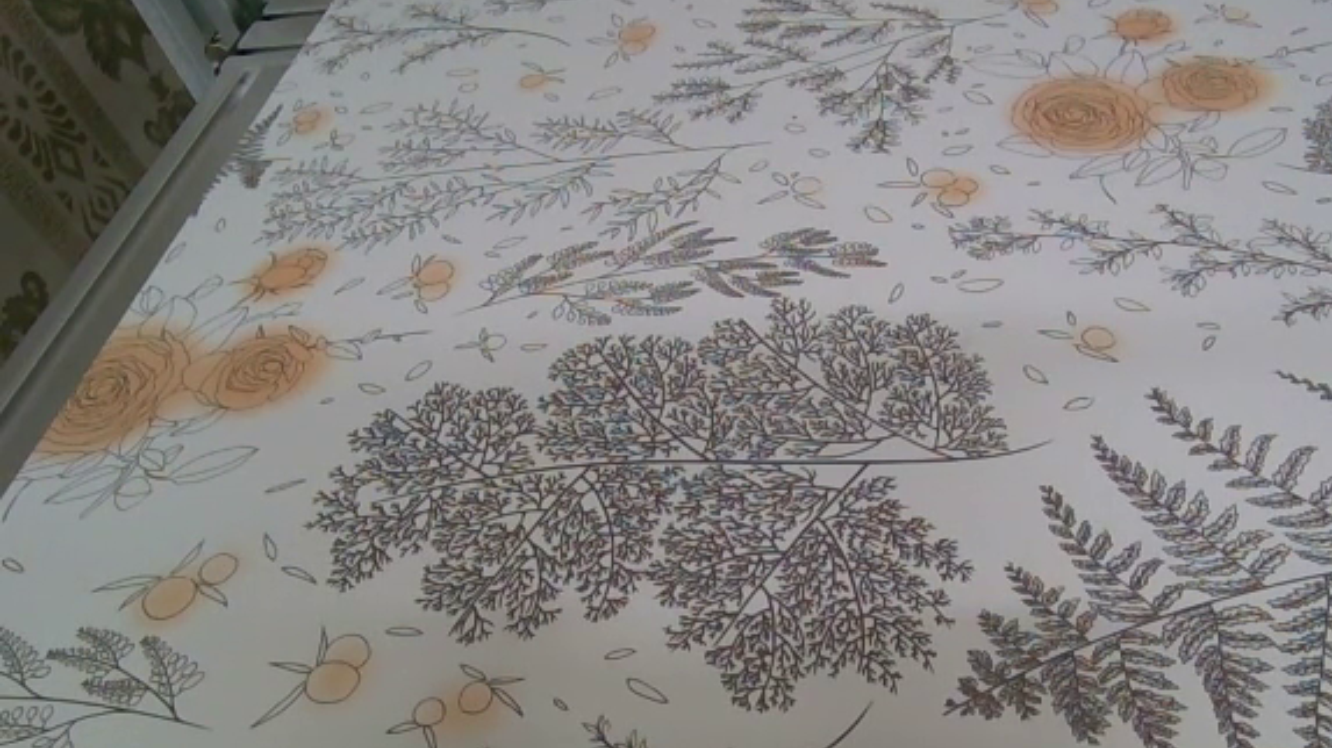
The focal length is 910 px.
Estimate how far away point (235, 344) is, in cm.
24.5
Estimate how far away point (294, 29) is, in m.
0.388
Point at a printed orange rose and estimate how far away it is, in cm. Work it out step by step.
Location: (135, 372)
Opposite edges: (59, 452), (175, 337)
Size in pixels = √((175 − 59)² + (452 − 337)²) = 163 px
Physical size ≈ 4.1 cm
Depth = focal length × physical size / size in pixels = 910 × 4.1 / 163 = 22.9 cm
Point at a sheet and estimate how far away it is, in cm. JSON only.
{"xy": [761, 412], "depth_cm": 21.1}
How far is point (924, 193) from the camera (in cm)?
25.3
